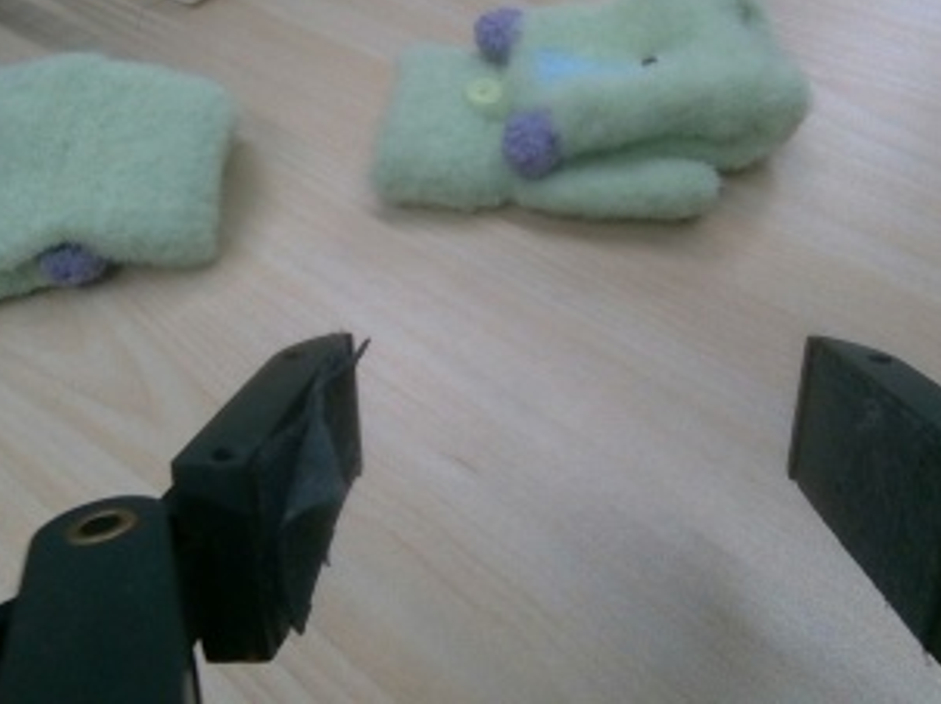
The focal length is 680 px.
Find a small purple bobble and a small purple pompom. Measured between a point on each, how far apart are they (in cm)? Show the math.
Small purple bobble: pixel (70, 266), depth ≈ 17.5 cm
Small purple pompom: pixel (531, 144), depth ≈ 17.0 cm
Gap across the image ≈ 12.3 cm
Depth gap = 17.5 − 17.0 = 0.5 cm
Distance = √(gap across the image² + depth gap²) = √(12.3² + 0.5²) = 12.3 cm
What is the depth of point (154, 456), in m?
0.157
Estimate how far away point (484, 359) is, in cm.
16.0
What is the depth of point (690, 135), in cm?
17.3
